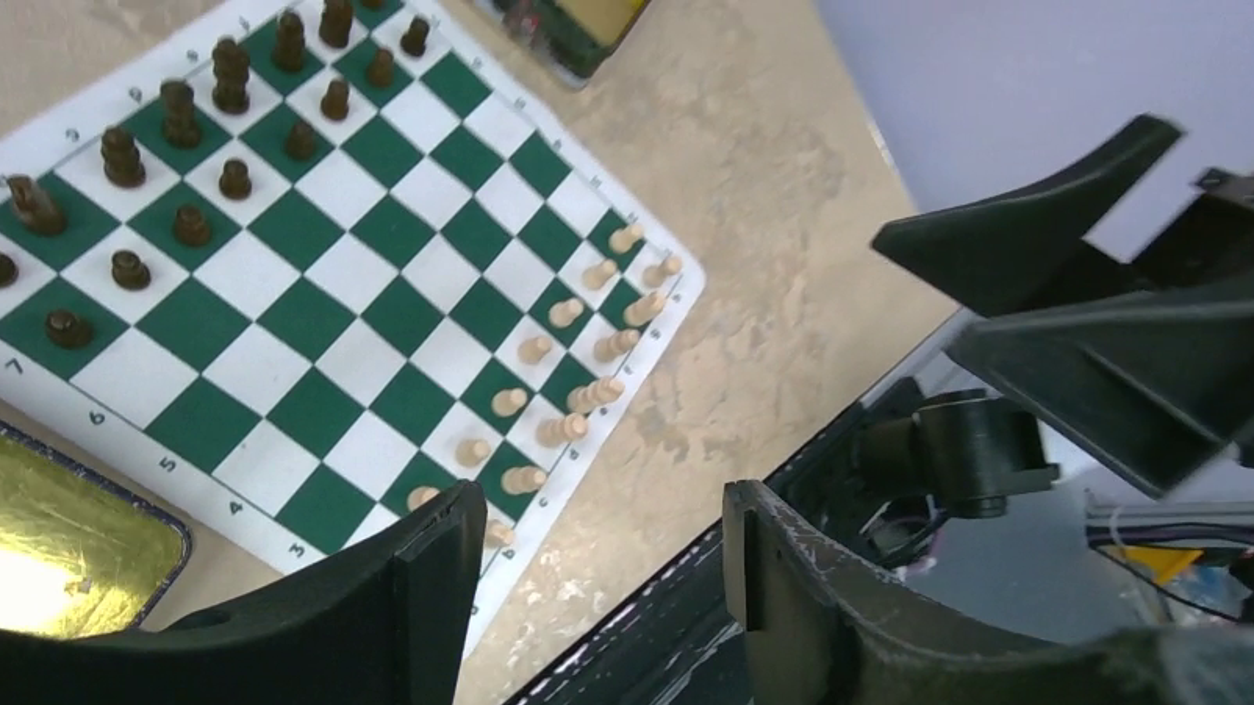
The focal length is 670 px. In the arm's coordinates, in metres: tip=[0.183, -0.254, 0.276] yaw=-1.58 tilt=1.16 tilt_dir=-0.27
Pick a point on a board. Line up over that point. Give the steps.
Board: pixel (280, 383)
Where the gripper would land: (383, 532)
Offset right in the picture ≈ -0.061 m
Offset up in the picture ≈ 0.075 m
Picture right, in the arm's axes = (cos(yaw), sin(yaw)) = (cos(-1.58), sin(-1.58)) = (-0.009, -1.000)
Picture up, in the arm's axes = (-sin(yaw), cos(yaw)) = (1.000, -0.009)
Move = offset right × picture right + offset up × picture up = -0.061 × (-0.009, -1.000) + 0.075 × (1.000, -0.009) = (0.076, 0.060) m
Goal = tip + move = (0.183, -0.254) + (0.076, 0.060) = (0.259, -0.194) m
Length of the move = √(0.076² + 0.060²) = 0.097 m
Lined up before moving (within 0.02 m)? 0.097 ≥ 0.02, so no
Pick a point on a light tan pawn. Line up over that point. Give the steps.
Light tan pawn: pixel (616, 344)
Where the gripper would land: (383, 532)
Offset right in the picture ≈ 0.127 m
Offset up in the picture ≈ 0.122 m
Picture right, in the arm's axes = (cos(yaw), sin(yaw)) = (cos(-1.58), sin(-1.58)) = (-0.009, -1.000)
Picture up, in the arm's axes = (-sin(yaw), cos(yaw)) = (1.000, -0.009)
Move = offset right × picture right + offset up × picture up = 0.127 × (-0.009, -1.000) + 0.122 × (1.000, -0.009) = (0.121, -0.128) m
Goal = tip + move = (0.183, -0.254) + (0.121, -0.128) = (0.304, -0.382) m
Length of the move = √(0.121² + (-0.128)²) = 0.176 m
Lined up before moving (within 0.02 m)? 0.176 ≥ 0.02, so no
